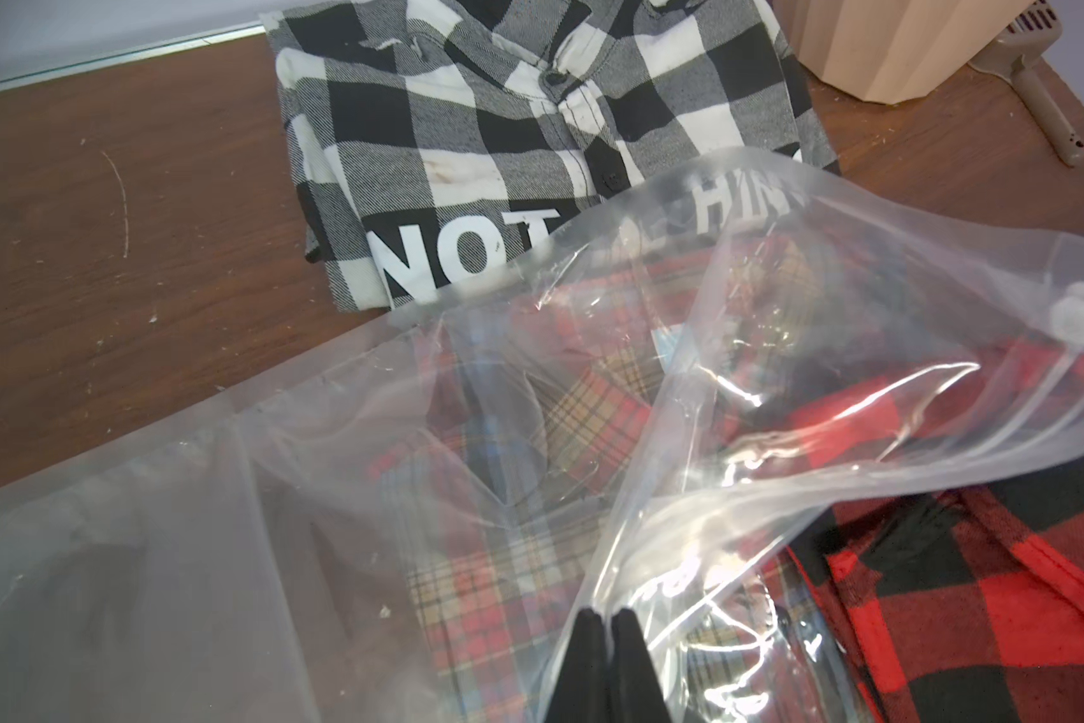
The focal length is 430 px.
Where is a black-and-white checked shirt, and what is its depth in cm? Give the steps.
Pixel: (487, 97)
Opposite edges: (293, 173), (771, 11)
Size in the image = √((771 − 293)² + (173 − 11)²) = 505 px
Physical size ≈ 29.2 cm
Depth = focal length × physical size ÷ size in the image = 430 × 29.2 ÷ 505 = 24.9 cm
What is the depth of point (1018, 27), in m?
0.342
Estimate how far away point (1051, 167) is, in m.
0.344
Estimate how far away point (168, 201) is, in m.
0.240
